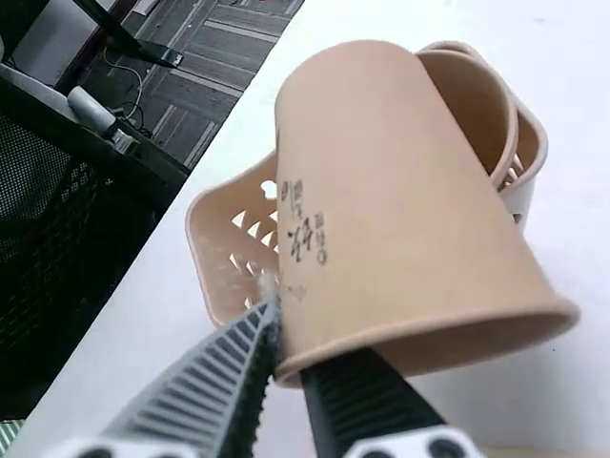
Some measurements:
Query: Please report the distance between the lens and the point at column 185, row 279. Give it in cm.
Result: Its depth is about 34.8 cm.
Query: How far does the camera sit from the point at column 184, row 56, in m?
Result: Roughly 1.509 m from the viewpoint.
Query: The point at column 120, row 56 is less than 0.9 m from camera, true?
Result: No.
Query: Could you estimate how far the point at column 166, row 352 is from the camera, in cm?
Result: It's roughly 33.7 cm from the lens.
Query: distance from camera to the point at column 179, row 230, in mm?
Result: I'd estimate 362 mm.
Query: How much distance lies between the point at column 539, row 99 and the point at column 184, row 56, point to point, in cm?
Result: Somewhere around 143.3 cm.
